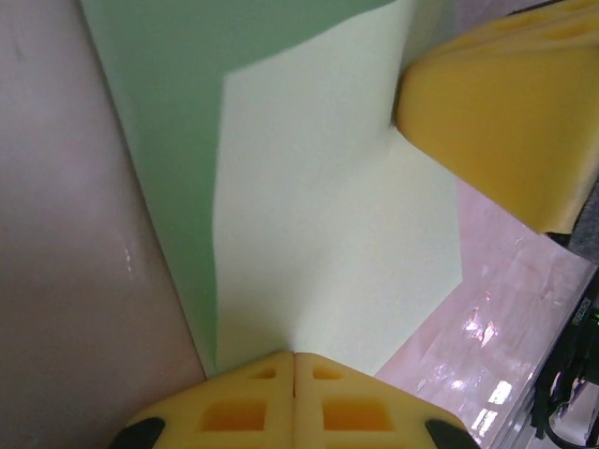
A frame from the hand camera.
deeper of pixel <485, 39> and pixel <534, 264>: Pixel <534, 264>.
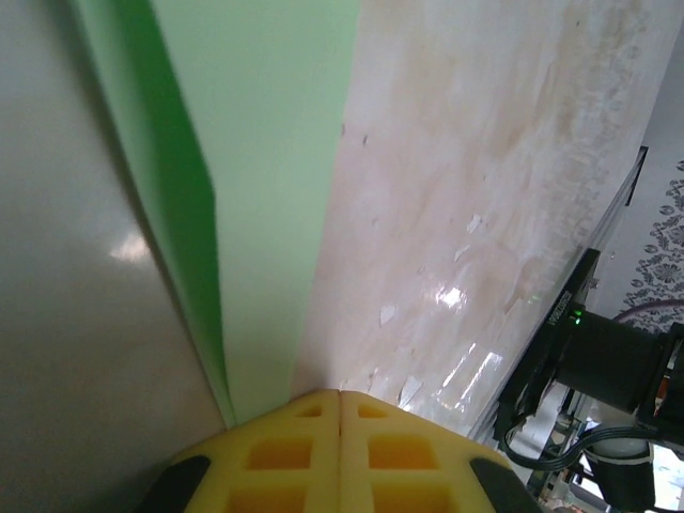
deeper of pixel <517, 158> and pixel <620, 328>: Pixel <620, 328>.
